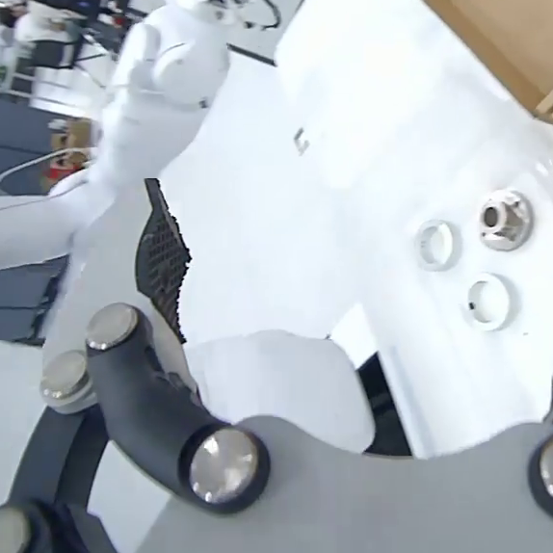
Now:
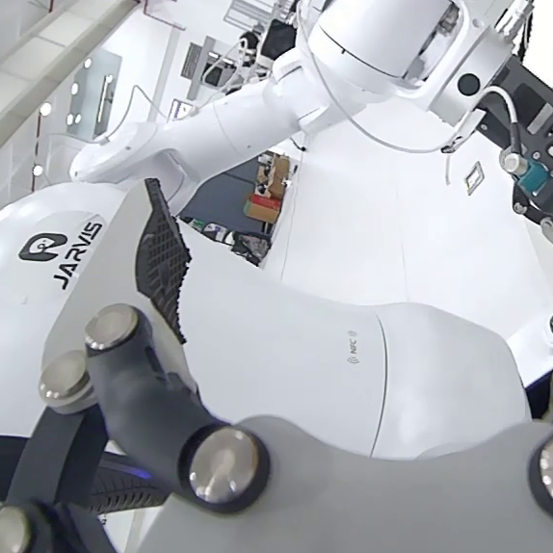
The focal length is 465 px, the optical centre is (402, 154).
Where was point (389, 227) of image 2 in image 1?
[222, 191]
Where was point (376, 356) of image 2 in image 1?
hidden
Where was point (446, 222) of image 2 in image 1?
[283, 182]
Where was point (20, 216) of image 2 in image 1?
out of view
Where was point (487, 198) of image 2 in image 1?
[323, 156]
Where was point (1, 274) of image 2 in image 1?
out of view
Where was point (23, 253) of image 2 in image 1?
out of view
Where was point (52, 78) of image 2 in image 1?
out of view
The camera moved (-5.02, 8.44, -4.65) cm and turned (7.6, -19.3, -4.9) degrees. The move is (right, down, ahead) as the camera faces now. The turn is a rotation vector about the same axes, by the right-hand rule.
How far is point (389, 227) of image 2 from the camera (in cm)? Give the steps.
Match in image 1: (222, 191)
Lens distortion: small
With the camera's turn undone = (222, 191) rotated by (-7.6, 19.3, 4.9) degrees = (380, 241)
Disparity in y = 241 - 227 = 14 px
Pixels from centre = 241 - 154 = 87 px
Depth = (focal length * move down - pixels from centre * move ahead) / disparity = (465 * 8.44 - 87 * (-4.65)) / 14 = (3924.6 - (-404.55)) / 14 = 4329.15 / 14 = 309.2 cm
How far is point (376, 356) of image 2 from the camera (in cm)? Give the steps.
Match in image 1: hidden, so can't triangulate
Depth by eye: about 49.4 cm
